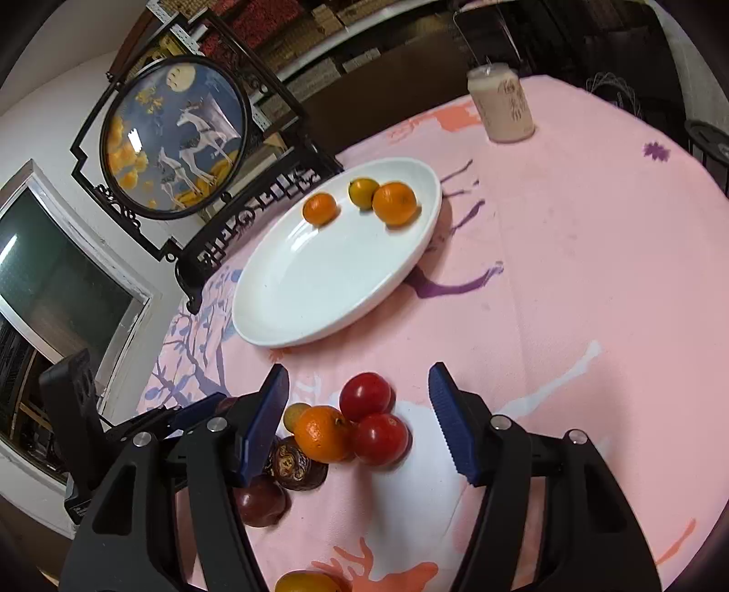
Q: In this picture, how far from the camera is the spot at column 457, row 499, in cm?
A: Looks like 10.9 centimetres.
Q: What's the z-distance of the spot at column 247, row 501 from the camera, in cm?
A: I'd say 13.5 centimetres.
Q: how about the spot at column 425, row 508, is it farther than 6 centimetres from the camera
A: yes
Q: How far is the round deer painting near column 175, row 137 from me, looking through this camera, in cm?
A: Approximately 34.4 centimetres.
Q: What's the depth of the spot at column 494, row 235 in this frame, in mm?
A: Close to 195 millimetres.
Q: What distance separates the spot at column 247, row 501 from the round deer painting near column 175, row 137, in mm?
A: The distance is about 518 millimetres.
